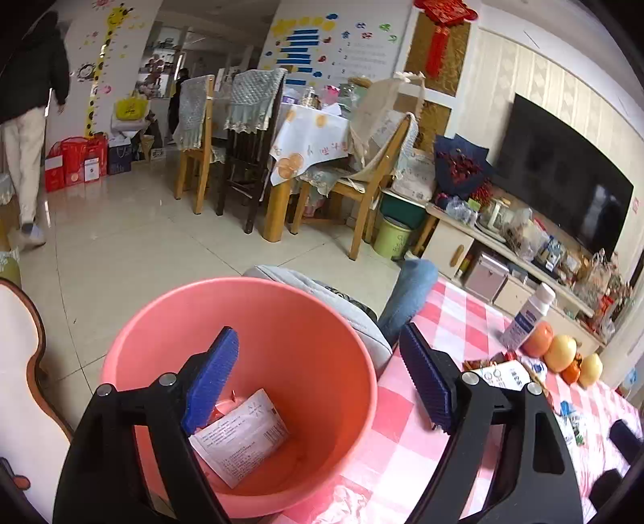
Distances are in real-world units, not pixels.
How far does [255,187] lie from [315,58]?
57.49 inches

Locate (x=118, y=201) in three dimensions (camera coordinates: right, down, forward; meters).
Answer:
(-1.523, -0.472, 1.389)

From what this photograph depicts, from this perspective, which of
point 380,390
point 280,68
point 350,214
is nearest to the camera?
point 380,390

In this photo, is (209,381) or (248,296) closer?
(209,381)

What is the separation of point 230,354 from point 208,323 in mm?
160

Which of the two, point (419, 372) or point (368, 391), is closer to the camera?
point (419, 372)

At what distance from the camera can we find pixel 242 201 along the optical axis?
177.8 centimetres

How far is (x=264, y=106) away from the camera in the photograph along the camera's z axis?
3.200ft

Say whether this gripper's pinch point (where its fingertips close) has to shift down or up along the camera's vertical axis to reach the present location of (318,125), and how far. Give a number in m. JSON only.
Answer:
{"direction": "up", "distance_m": 0.725}

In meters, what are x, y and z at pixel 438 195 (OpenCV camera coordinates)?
(0.737, -0.411, 1.340)

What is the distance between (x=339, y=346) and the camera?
0.721 feet

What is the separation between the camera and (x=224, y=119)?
123.8 centimetres

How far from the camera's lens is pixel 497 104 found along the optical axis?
107.0cm

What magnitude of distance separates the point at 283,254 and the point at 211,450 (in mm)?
1179

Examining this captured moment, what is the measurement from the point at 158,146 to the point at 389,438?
3.65 m

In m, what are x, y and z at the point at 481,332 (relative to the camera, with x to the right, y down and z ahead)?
(0.297, 0.127, 0.365)

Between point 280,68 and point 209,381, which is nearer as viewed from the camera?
point 209,381

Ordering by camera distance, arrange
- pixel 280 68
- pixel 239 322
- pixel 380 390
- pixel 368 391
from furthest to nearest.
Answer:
pixel 280 68
pixel 239 322
pixel 380 390
pixel 368 391

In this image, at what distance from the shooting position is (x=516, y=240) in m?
1.09

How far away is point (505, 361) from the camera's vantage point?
0.24 m

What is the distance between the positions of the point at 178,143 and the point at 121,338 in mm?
1681

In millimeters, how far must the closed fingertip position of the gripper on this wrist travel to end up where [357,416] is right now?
93

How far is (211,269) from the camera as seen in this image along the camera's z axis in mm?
1062

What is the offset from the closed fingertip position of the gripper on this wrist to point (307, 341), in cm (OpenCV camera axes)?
(-1.0, 4.6, 11.5)

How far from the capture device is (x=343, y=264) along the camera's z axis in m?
1.40

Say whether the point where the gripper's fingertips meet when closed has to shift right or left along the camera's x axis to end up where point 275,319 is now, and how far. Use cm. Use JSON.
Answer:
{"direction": "left", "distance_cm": 4.5}

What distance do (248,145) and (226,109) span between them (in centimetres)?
31.4
